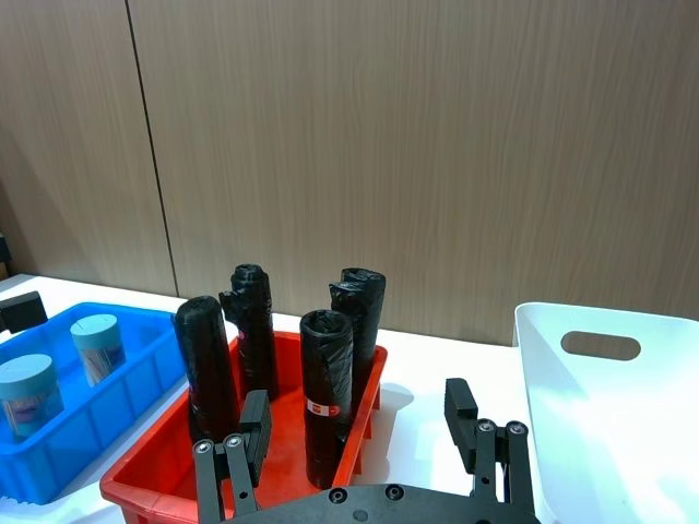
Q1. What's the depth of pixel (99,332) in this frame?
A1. 487 mm.

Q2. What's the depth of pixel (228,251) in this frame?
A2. 690 mm.

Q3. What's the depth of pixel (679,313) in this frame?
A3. 519 mm.

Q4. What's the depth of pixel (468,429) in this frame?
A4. 142 mm.

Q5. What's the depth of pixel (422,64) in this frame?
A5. 513 mm.

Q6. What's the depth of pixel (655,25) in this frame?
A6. 431 mm.

